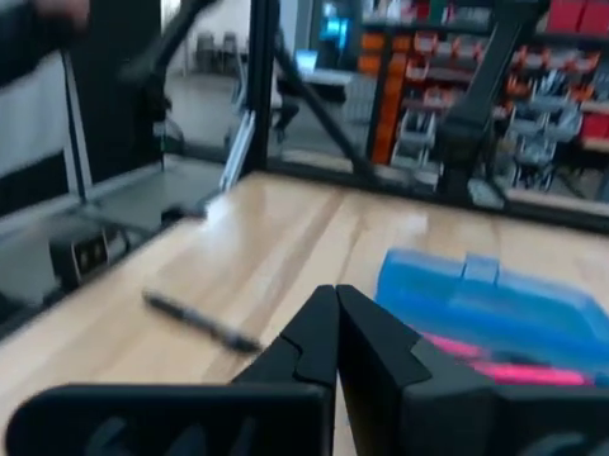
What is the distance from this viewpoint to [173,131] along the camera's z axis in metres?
0.818

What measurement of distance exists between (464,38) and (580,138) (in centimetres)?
72.0

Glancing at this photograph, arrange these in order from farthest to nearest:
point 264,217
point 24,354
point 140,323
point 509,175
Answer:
point 509,175, point 264,217, point 140,323, point 24,354

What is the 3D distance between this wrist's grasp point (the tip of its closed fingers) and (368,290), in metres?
0.341

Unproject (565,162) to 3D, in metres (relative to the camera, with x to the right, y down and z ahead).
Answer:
(1.305, -0.327, 2.110)

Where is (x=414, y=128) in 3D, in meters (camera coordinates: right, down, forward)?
(0.608, -0.553, 2.332)

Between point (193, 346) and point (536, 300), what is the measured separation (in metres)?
0.355

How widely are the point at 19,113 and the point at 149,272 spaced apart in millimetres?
2125

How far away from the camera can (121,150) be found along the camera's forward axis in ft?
9.026

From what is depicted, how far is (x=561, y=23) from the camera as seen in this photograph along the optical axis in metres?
1.804

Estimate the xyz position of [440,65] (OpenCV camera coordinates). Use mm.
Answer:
(703, -842, 2167)

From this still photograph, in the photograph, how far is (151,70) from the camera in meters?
0.723

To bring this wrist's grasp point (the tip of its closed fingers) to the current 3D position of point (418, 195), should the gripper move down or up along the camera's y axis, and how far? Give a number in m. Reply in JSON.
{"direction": "up", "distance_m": 0.073}

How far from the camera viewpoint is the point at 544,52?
1874 millimetres

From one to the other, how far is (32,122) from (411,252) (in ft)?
7.471

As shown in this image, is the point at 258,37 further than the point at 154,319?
Yes

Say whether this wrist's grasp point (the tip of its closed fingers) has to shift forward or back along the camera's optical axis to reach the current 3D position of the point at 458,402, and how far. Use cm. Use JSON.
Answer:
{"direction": "back", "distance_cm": 6.8}

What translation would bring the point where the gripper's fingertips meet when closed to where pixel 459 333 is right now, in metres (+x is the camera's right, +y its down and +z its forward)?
(0.126, 0.072, 0.251)

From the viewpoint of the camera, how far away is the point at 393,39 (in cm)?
232.6

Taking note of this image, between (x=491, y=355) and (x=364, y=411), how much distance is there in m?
0.311

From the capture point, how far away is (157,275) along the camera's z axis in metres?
0.424

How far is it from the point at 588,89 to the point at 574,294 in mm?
1834

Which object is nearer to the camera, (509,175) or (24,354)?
(24,354)

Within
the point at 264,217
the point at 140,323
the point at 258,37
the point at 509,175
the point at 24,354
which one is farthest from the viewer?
the point at 509,175

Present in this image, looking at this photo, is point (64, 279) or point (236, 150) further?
point (236, 150)

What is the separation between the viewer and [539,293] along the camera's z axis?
450 mm

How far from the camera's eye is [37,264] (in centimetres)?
187.1
